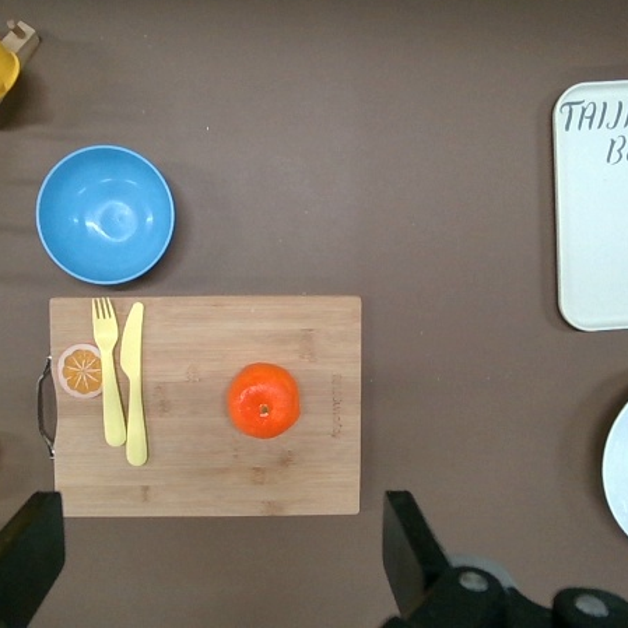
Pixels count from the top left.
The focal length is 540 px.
Report the distance the orange at x=262, y=396 lies ahead of the fingertips along the gripper's heading. (in inches) Answer in a sentence.
=> In the gripper's forward direction, the gap from the tips to the orange at x=262, y=396 measures 13.9 inches.
I want to know the distance between the gripper fingertips and the cutting board at x=206, y=470. (in inches) Answer in a sentence.
=> The gap from the gripper tips to the cutting board at x=206, y=470 is around 17.2 inches.
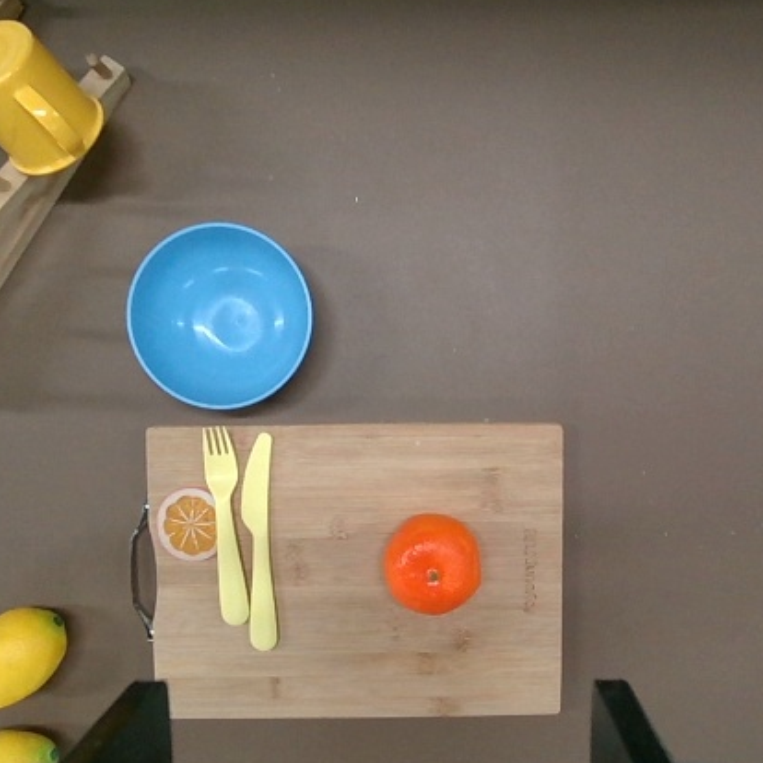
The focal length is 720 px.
Report the distance the orange at x=432, y=551 lies ahead of the fingertips along the gripper's heading. (in inches) Answer in a sentence.
=> In the gripper's forward direction, the gap from the tips to the orange at x=432, y=551 measures 13.6 inches.
I want to know the distance between the gripper fingertips and the cutting board at x=354, y=653. (in inches) Answer in a sentence.
=> The gap from the gripper tips to the cutting board at x=354, y=653 is around 16.9 inches.
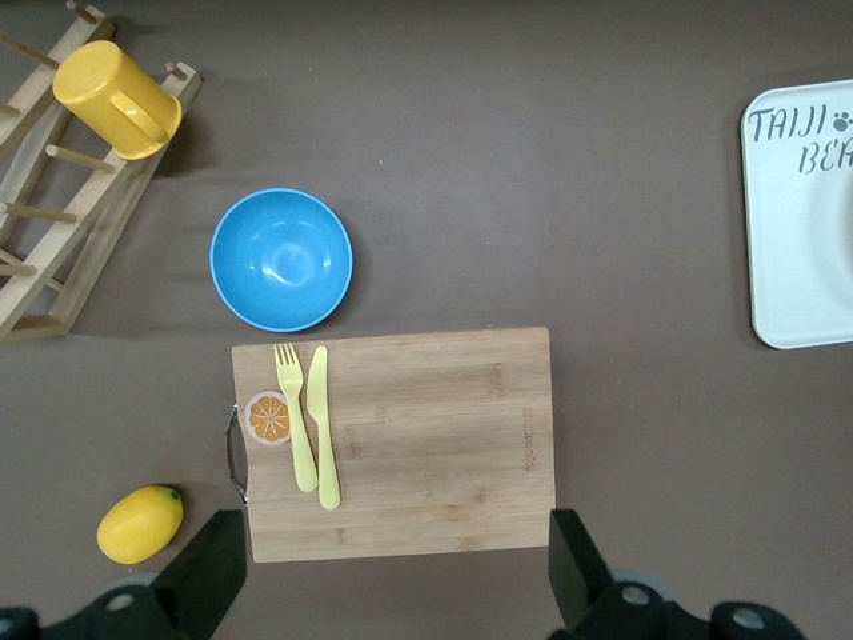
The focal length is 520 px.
Report the distance the orange at x=264, y=416 lies ahead of the fingertips along the gripper's heading. (in inches) Answer in a sentence.
=> In the gripper's forward direction, the gap from the tips to the orange at x=264, y=416 measures 14.5 inches.
I want to know the distance between the gripper fingertips and the cutting board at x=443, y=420. (in inches) Answer in a sentence.
=> The gap from the gripper tips to the cutting board is around 14.9 inches.
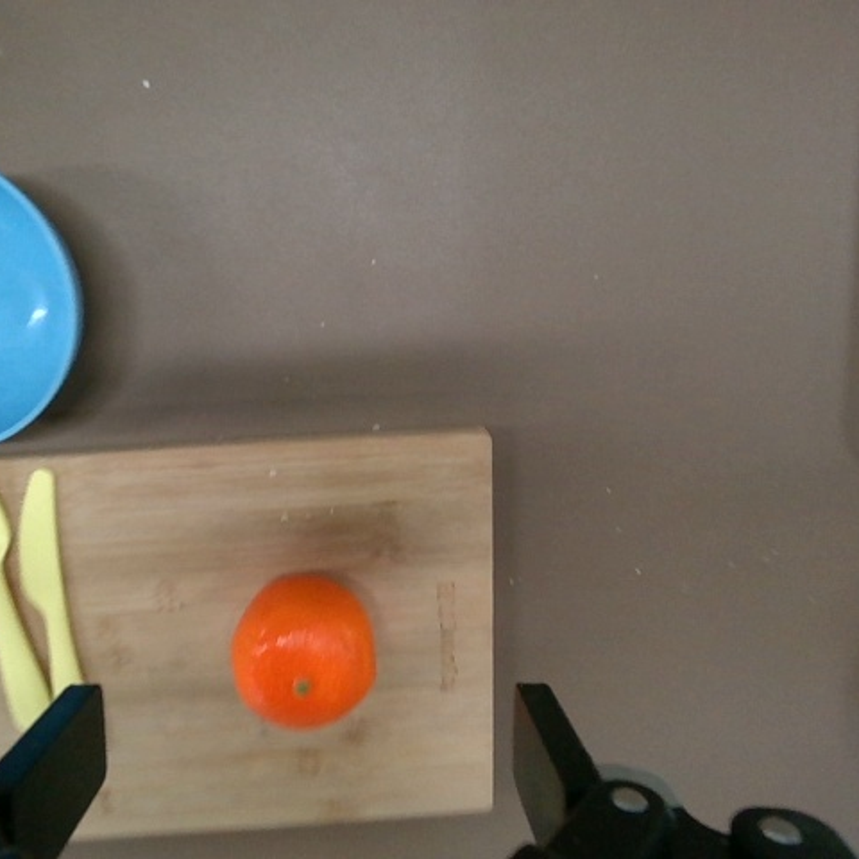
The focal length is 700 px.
Report the distance the cutting board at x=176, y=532 lies ahead of the fingertips along the gripper's heading. (in inches) Answer in a sentence.
=> In the gripper's forward direction, the gap from the tips to the cutting board measures 8.1 inches.
I want to know the distance between the gripper fingertips and the orange at x=303, y=657. (in inches) Answer in a sentence.
=> The gap from the gripper tips to the orange at x=303, y=657 is around 6.7 inches.
